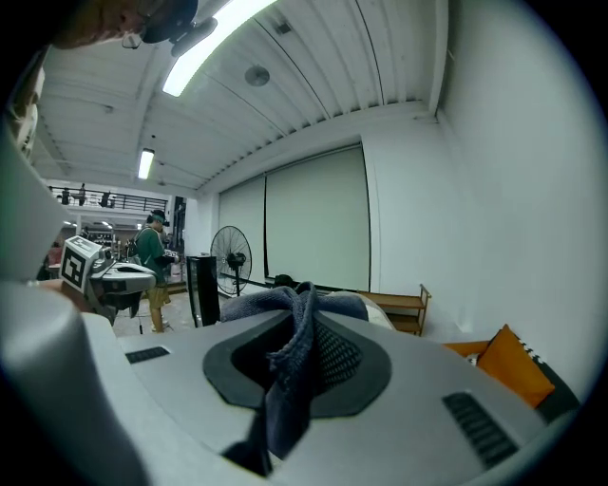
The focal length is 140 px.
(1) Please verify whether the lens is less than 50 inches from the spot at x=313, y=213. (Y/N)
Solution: N.
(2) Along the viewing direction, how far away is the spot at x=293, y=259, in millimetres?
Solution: 2301 millimetres.
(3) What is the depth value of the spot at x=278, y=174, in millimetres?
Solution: 2516 millimetres.
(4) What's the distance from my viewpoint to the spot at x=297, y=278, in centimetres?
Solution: 224.2 centimetres.
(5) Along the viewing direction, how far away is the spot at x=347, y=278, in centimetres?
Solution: 185.0 centimetres.
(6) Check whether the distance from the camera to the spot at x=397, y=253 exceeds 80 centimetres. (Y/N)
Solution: Y.
